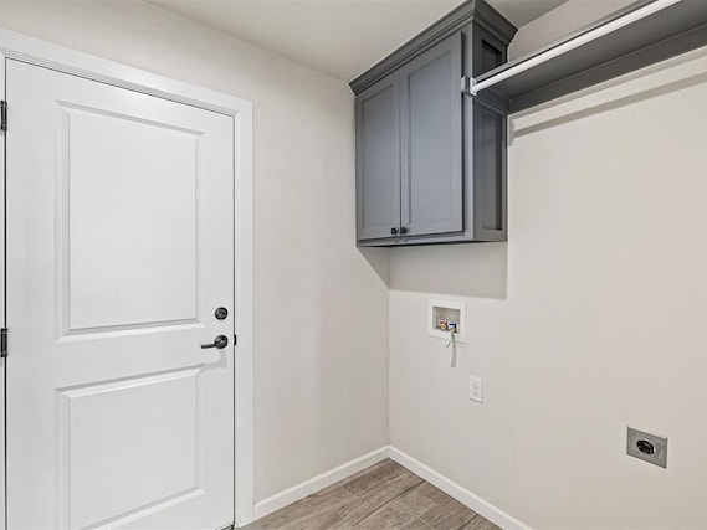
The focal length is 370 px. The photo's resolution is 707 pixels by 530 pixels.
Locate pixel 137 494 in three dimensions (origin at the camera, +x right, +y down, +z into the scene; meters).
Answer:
(-0.92, 0.97, 1.55)

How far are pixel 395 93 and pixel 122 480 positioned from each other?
2179 millimetres

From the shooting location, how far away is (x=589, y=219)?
148cm

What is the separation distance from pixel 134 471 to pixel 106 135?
4.55 ft

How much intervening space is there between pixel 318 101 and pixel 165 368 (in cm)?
159

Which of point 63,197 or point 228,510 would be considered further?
point 228,510

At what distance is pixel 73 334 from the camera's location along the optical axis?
4.65 ft

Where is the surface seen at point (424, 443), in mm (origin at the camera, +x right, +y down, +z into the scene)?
(422, 1072, 2209)

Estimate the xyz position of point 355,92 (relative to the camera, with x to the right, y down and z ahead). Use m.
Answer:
(0.01, -1.04, 2.21)

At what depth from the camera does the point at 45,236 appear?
1350 mm

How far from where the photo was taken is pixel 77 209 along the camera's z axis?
4.62ft

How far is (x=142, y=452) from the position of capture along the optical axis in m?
1.56

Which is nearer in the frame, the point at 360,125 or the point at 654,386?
the point at 654,386

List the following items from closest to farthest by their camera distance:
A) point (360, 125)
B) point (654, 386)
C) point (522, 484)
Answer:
point (654, 386)
point (522, 484)
point (360, 125)

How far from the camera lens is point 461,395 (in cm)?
198

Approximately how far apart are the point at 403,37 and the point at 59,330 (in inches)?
76.9

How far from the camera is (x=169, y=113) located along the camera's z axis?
63.1 inches

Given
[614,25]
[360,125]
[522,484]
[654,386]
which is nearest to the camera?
[614,25]

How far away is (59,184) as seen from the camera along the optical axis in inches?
54.0

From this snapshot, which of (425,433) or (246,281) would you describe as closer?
(246,281)

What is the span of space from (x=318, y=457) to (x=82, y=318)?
55.7 inches

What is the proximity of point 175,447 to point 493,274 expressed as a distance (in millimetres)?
1687

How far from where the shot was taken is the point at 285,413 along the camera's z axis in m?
1.97
